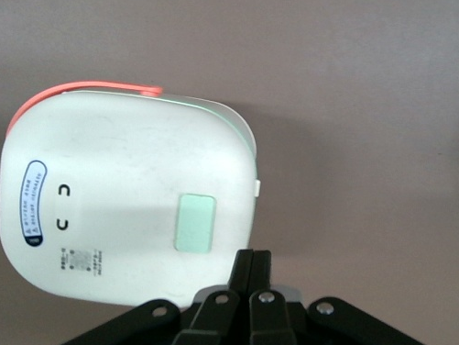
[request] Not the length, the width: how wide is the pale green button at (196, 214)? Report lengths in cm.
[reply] 2.6 cm.
